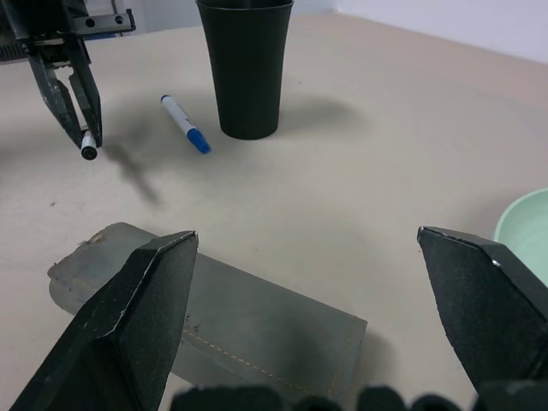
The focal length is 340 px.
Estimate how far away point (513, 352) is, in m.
0.064
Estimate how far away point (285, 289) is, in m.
0.165
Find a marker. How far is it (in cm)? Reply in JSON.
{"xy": [168, 102], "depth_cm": 34.9}
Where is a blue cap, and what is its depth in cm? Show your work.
Location: (194, 136)
Opposite edges: (189, 130), (210, 151)
Size in the image = sqrt((210 - 189)^2 + (151 - 130)^2) = 30 px
Physical size ≈ 2.6 cm
Distance from the camera = focal length * physical size / size in the image = 340 * 2.6 / 30 = 29.5 cm
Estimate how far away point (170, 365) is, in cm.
8.1
